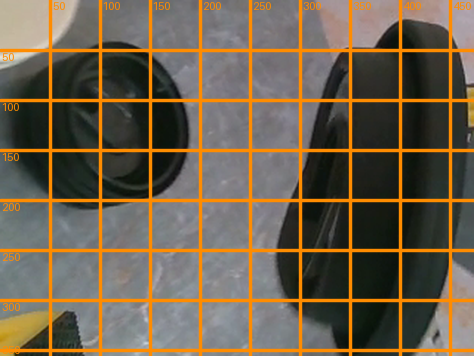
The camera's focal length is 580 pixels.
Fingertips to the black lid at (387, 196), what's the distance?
About 37 mm.
